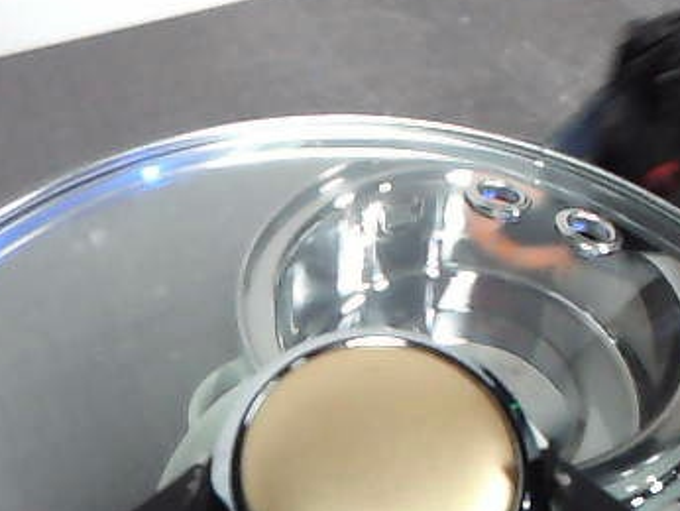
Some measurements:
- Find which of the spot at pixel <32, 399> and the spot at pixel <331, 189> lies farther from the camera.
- the spot at pixel <32, 399>
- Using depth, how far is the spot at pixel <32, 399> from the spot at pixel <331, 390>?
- approx. 455 mm
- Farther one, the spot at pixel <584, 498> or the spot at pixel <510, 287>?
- the spot at pixel <510, 287>
